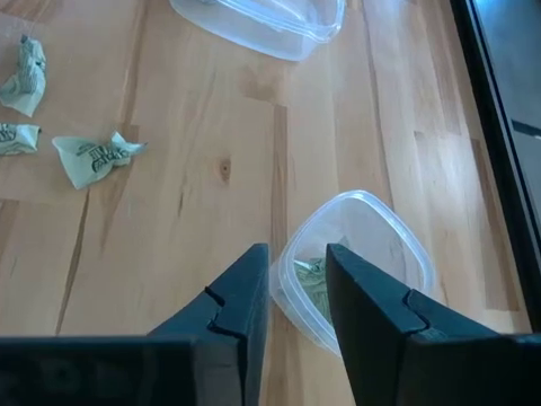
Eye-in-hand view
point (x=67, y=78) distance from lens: 23.8 centimeters
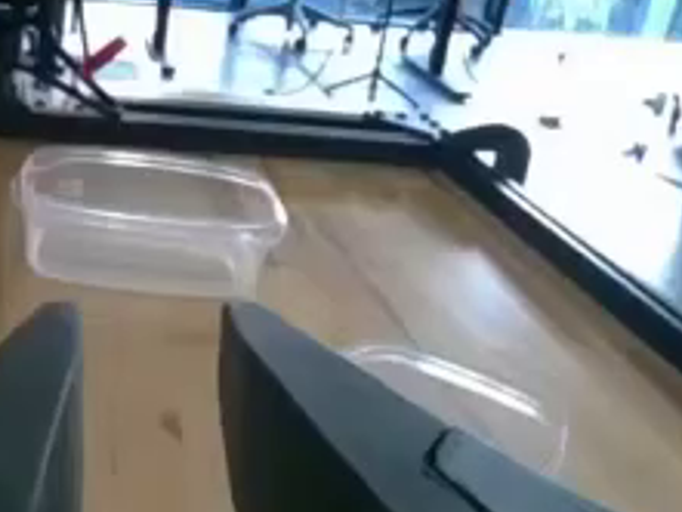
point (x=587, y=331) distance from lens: 60.6 centimeters
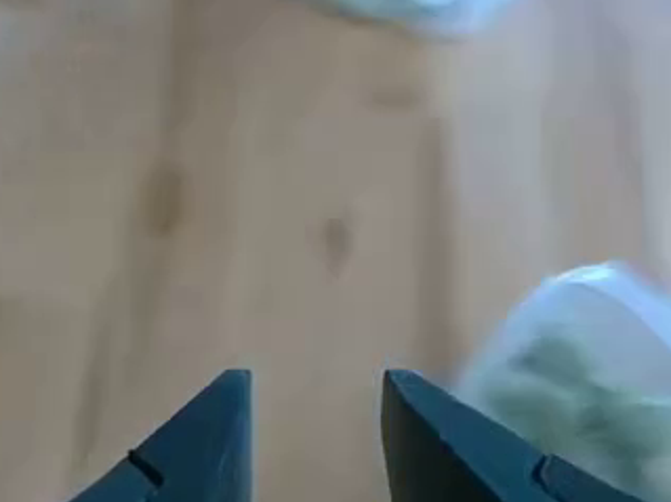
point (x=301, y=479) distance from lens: 22.0 centimeters
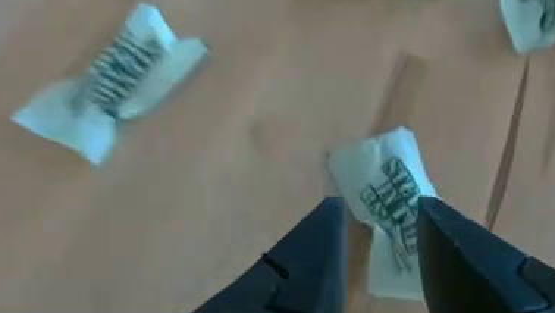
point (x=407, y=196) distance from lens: 13.4 centimeters
